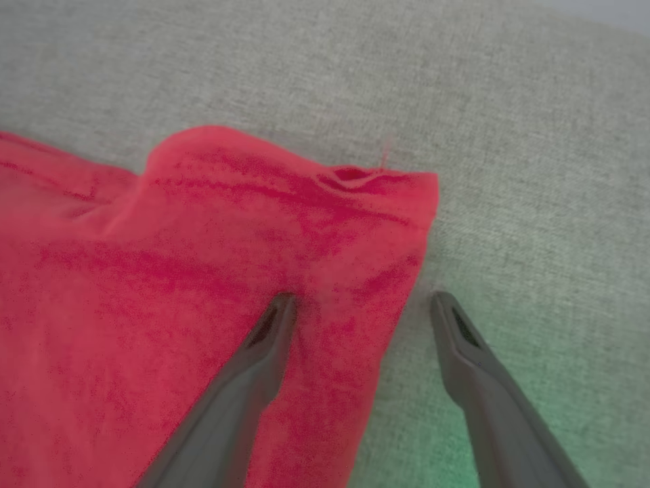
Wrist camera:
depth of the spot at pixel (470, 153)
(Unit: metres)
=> The spot at pixel (470, 153) sits about 0.127 metres away.
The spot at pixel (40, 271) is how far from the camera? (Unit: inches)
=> Close to 4.7 inches.
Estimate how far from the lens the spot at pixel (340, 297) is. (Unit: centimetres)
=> Close to 10.8 centimetres.
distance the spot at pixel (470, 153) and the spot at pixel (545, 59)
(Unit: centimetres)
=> About 6.0 centimetres.
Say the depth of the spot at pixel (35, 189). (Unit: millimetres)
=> Around 128 millimetres.
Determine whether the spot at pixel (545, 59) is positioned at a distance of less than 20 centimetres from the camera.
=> yes
